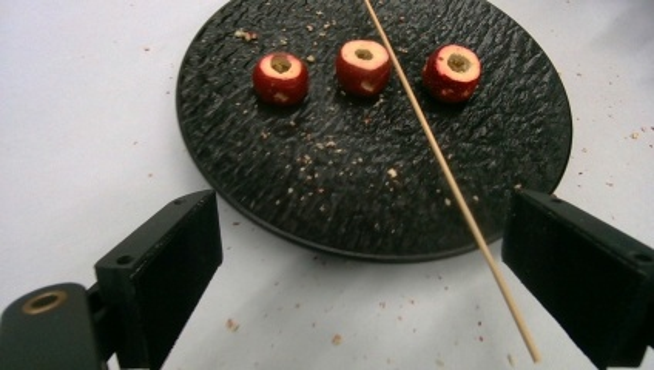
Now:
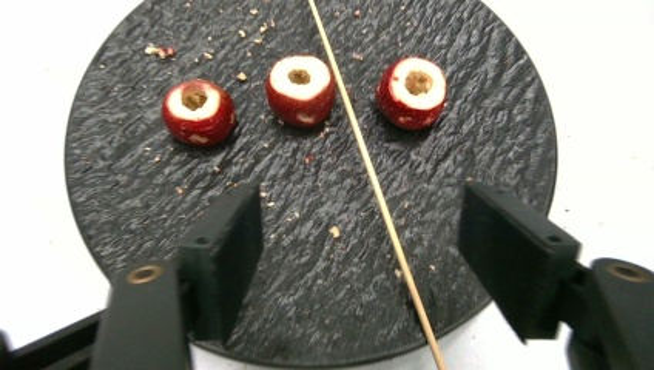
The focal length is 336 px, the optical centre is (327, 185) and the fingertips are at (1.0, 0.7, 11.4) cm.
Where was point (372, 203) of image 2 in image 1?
[421, 154]
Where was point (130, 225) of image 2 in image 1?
[227, 155]
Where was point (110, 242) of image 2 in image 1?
[212, 163]
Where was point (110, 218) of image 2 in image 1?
[212, 148]
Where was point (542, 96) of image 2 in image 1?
[556, 79]
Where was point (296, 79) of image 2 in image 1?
[361, 56]
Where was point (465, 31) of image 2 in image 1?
[490, 34]
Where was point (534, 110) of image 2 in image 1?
[550, 90]
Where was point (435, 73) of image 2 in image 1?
[471, 56]
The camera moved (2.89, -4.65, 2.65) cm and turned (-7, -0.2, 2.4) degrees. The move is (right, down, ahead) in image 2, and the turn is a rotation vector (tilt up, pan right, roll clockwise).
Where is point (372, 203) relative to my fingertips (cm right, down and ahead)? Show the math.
Same point in image 1: (421, 154)
Lens distortion: small
Without the rotation = (421, 154) rotated by (7, 0.2, -2.4) degrees = (422, 108)
Disparity in y = 108 − 203 = -95 px
Pixels from centre = 108 − 185 = -77 px
Depth = (focal length × move down − pixels from centre × move ahead) ÷ disparity = (336 × (-4.65) − (-77) × 2.65) ÷ (-95) = (-1562.4 − (-204.05)) ÷ (-95) = -1358.35 ÷ (-95) = 14.3 cm
Right of the camera = (x − centre x) × depth ÷ focal length = (372 − 327) × 14.3 ÷ 336 = 1.9 cm
Down from the camera = (y − centre y) × depth ÷ focal length = (203 − 185) × 14.3 ÷ 336 = 0.8 cm
From the fingertips = (right, down, depth) − fingertips = (1.9, 0.8, 14.3) − (1.0, 0.7, 11.4) = (0.9, 0.1, 2.9) cm
Between the fingers? no
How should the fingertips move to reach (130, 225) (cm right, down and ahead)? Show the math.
Same point in image 1: (227, 155)
Lens distortion: small
Without the rotation = (227, 155) rotated by (7, 0.2, -2.4) degrees = (224, 117)
Disparity in y = 117 − 225 = -108 px
Pixels from centre = 117 − 185 = -68 px
Depth = (focal length × move down − pixels from centre × move ahead) ÷ disparity = (336 × (-4.65) − (-68) × 2.65) ÷ (-108) = (-1562.4 − (-180.2)) ÷ (-108) = -1382.2 ÷ (-108) = 12.8 cm
Right of the camera = (x − centre x) × depth ÷ focal length = (130 − 327) × 12.8 ÷ 336 = -7.5 cm
Down from the camera = (y − centre y) × depth ÷ focal length = (225 − 185) × 12.8 ÷ 336 = 1.5 cm
From the fingertips = (right, down, depth) − fingertips = (-7.5, 1.5, 12.8) − (1.0, 0.7, 11.4) = (-8.5, 0.8, 1.4) cm
Between the fingers? no
